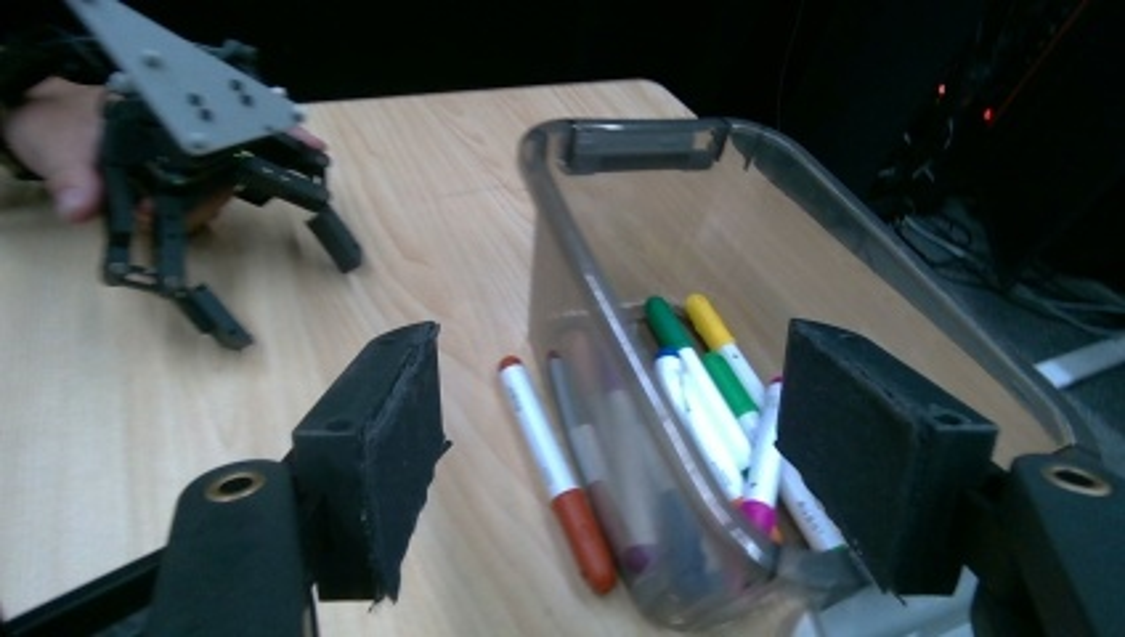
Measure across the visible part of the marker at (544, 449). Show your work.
Real size ≈ 13.1 cm
Edge pixels: (504, 360), (608, 589)
Size in pixels = √((608 − 504)² + (589 − 360)²) = 252 px
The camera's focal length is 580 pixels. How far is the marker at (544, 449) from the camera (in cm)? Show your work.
Depth = focal length × real size ÷ size in pixels = 580 × 13.1 ÷ 252 = 30.2 cm
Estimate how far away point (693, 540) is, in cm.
20.0
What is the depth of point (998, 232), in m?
1.664
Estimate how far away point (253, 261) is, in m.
0.363
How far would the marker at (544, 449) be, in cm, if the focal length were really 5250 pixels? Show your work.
Depth = focal length × real size ÷ size in pixels = 5250 × 13.1 ÷ 252 = 272.9 cm
